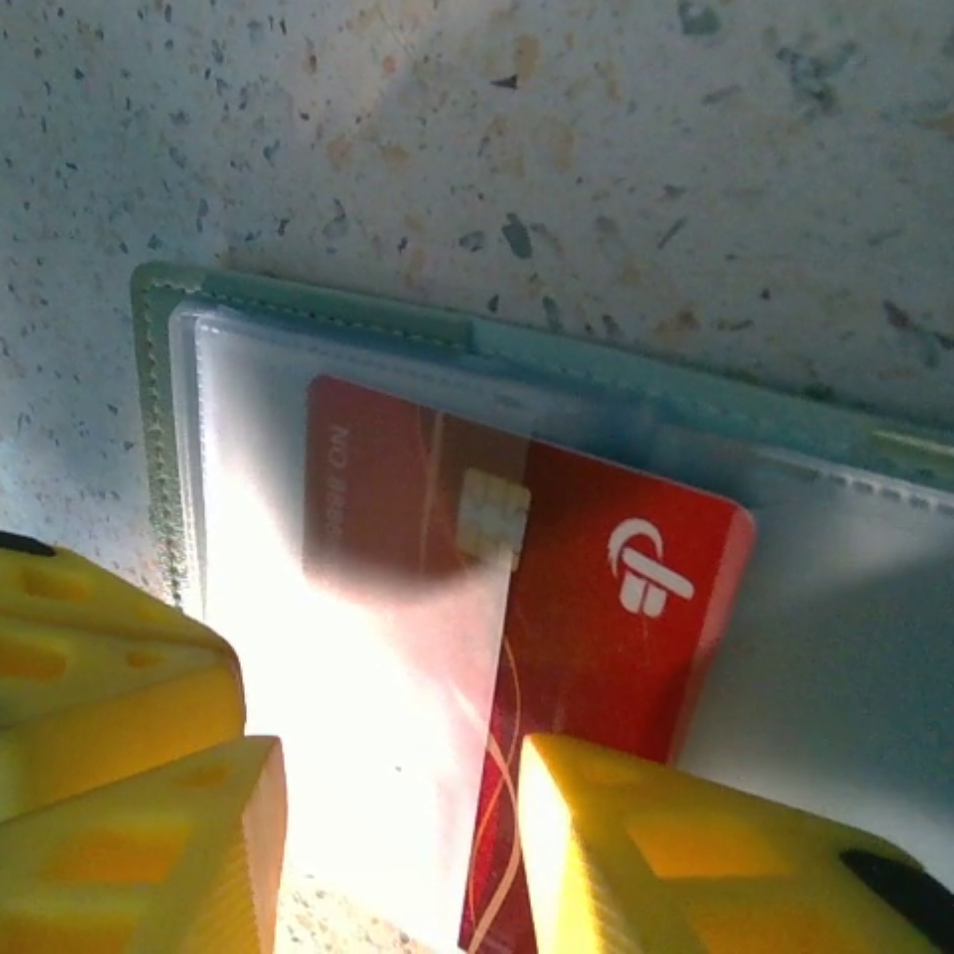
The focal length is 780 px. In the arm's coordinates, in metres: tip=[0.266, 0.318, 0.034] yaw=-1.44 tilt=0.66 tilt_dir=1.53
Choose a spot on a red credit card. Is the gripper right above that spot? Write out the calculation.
Red credit card: pixel (627, 577)
Where the gripper would land: (466, 715)
Error right in the picture ≈ 0.020 m
Error up in the picture ≈ 0.027 m
Picture right, in the arm's axes = (cos(yaw), sin(yaw)) = (cos(-1.44), sin(-1.44)) = (0.130, -0.991)
Picture up, in the arm's axes = (-sin(yaw), cos(yaw)) = (0.991, 0.130)
Move = error right × picture right + error up × picture up = 0.020 × (0.130, -0.991) + 0.027 × (0.991, 0.130) = (0.029, -0.016) m
Goal = tip + move = (0.266, 0.318) + (0.029, -0.016) = (0.295, 0.302) m
Distance to move = √(0.029² + (-0.016)²) = 0.033 m
Lined up (within 0.02 m)? 0.033 ≥ 0.02, so no
